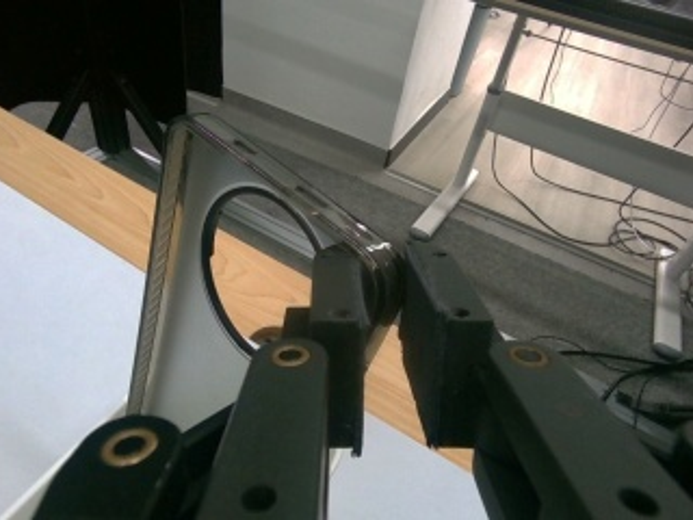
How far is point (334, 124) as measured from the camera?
178.4 centimetres

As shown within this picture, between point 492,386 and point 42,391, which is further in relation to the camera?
point 42,391

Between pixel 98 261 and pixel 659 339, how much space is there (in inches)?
57.74

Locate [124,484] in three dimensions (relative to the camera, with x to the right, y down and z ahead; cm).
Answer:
(-2.4, 2.4, 5.0)

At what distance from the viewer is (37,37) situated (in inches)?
49.35

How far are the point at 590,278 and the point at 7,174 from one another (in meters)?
1.563

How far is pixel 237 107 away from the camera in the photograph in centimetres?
193.1

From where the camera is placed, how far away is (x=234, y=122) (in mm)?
1858

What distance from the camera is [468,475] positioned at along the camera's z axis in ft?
1.026

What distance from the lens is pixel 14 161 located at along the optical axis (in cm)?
50.7

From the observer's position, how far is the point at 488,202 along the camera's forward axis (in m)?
1.736

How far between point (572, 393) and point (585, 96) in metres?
2.990

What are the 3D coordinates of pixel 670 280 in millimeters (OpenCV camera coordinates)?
(1055, 67, 1547)

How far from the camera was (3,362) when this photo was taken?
1.041 feet

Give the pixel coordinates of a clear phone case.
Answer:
(206,315)

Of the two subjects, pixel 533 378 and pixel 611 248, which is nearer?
pixel 533 378

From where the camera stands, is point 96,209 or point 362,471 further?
point 96,209

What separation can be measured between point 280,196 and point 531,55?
2.966 m
